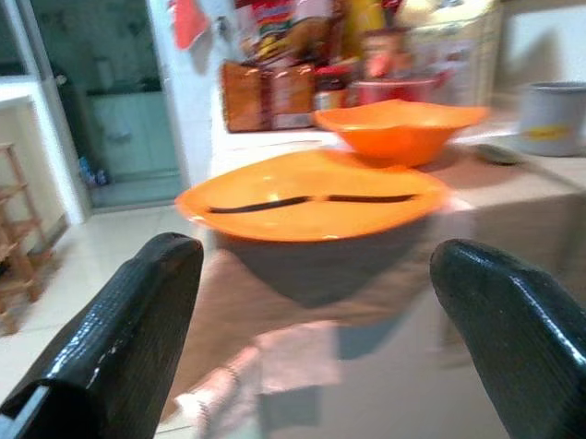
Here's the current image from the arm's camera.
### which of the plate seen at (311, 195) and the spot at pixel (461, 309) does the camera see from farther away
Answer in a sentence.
As for the plate seen at (311, 195) and the spot at pixel (461, 309), the farther away is the plate seen at (311, 195).

